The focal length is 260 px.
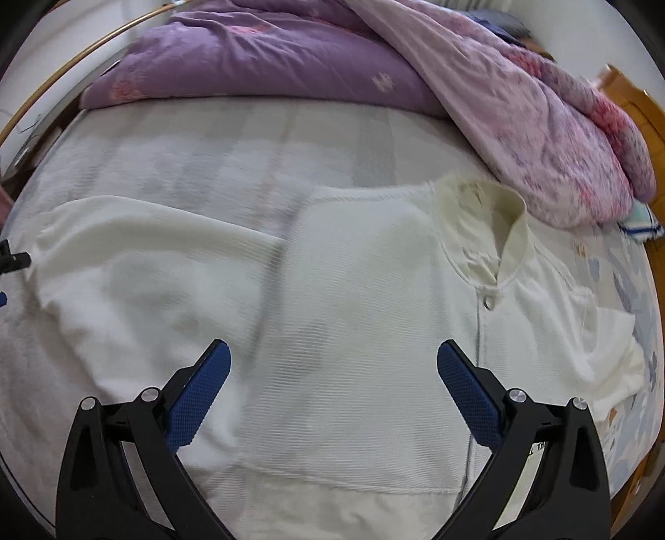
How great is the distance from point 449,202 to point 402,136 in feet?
0.45

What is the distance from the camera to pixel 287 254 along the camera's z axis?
228mm

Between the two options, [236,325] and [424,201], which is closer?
[236,325]

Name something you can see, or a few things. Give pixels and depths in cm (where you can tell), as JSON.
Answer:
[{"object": "wooden headboard", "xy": [636, 108]}, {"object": "collar", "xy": [491, 207], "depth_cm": 31.6}, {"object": "snap placket", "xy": [477, 332], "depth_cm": 24.1}, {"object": "purple comforter", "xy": [290, 54], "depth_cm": 30.6}]

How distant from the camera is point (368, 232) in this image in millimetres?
250

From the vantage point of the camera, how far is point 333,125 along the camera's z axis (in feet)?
1.10

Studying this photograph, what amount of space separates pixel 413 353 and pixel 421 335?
0.02m

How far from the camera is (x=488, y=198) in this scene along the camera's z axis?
1.031 feet

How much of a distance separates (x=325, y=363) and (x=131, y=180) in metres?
0.34

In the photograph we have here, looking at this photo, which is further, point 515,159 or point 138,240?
point 515,159

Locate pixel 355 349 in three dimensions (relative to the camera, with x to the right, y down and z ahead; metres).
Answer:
(0.019, 0.064, 0.202)

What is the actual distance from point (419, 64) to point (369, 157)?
0.23 m

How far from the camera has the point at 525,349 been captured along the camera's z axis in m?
0.24

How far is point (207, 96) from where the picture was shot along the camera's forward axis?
1.111 feet

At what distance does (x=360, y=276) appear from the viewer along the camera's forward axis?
9.00 inches

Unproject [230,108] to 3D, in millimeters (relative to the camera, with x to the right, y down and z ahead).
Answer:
(-164, -265, 329)

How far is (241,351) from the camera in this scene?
205mm

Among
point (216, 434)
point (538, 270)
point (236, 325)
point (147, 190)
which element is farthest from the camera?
point (538, 270)
